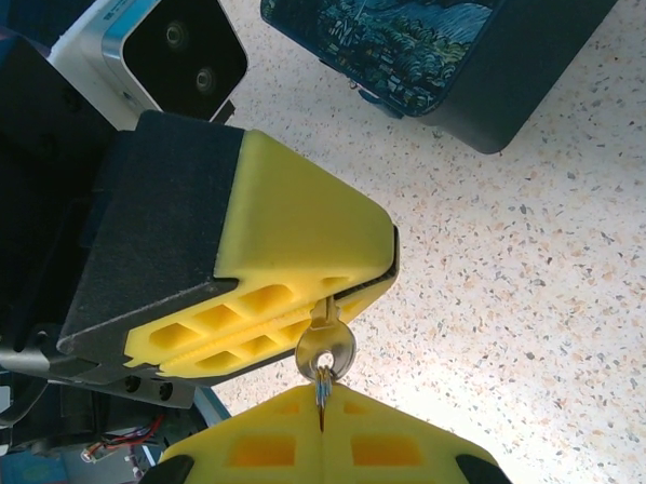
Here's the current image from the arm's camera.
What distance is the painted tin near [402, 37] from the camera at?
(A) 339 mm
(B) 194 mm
B
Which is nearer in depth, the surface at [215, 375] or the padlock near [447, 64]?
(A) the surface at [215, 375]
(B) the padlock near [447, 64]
A
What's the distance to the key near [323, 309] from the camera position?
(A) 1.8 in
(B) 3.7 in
B
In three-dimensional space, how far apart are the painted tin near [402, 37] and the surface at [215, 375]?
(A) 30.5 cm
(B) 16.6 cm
B
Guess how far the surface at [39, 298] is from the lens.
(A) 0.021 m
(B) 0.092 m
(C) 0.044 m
B
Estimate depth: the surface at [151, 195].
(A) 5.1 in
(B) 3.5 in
B
